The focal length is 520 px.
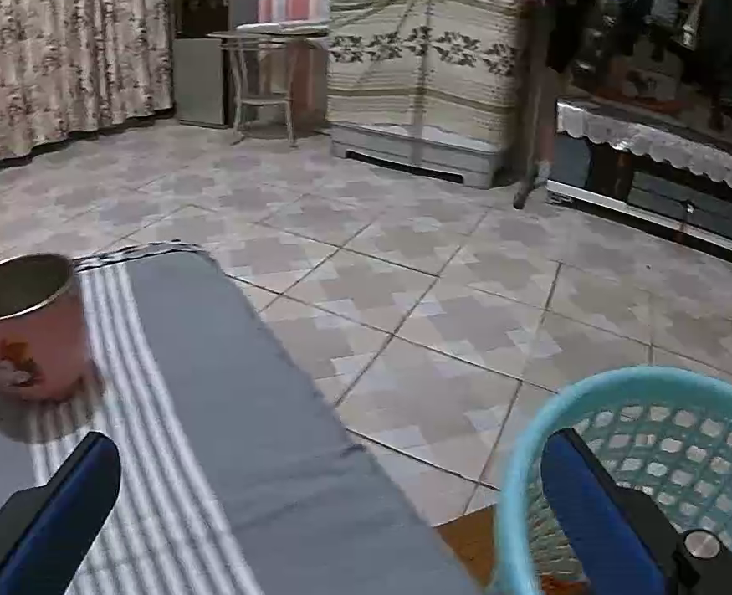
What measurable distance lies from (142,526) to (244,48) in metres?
2.621

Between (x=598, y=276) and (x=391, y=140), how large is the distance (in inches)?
40.52

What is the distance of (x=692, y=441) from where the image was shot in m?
0.299

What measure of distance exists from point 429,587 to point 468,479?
0.674m

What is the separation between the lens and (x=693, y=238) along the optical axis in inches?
68.06

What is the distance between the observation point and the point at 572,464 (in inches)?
3.76

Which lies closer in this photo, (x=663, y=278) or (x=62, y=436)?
(x=62, y=436)

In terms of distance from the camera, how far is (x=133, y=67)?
97.18 inches

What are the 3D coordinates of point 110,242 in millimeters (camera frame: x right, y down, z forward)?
(-782, -170, 1449)

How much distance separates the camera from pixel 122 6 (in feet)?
7.319

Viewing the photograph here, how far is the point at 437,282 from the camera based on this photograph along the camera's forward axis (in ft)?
4.502

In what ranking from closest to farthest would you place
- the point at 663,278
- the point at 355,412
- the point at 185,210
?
the point at 355,412 < the point at 663,278 < the point at 185,210

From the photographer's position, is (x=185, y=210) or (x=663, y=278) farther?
(x=185, y=210)

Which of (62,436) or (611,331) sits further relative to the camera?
(611,331)

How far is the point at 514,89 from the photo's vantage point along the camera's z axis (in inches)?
72.23

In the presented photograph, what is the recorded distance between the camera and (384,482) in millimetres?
248

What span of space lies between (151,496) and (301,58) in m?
2.525

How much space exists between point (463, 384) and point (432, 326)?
0.653ft

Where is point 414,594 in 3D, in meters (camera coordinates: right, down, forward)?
(0.023, 0.127, 0.194)

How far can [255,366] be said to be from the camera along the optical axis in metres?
0.313

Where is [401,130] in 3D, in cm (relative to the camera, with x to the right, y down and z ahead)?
(15.1, -67.2, 201.9)

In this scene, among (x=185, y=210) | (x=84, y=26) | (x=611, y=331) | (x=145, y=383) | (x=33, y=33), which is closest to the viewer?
(x=145, y=383)

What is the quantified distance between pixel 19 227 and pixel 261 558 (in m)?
1.801
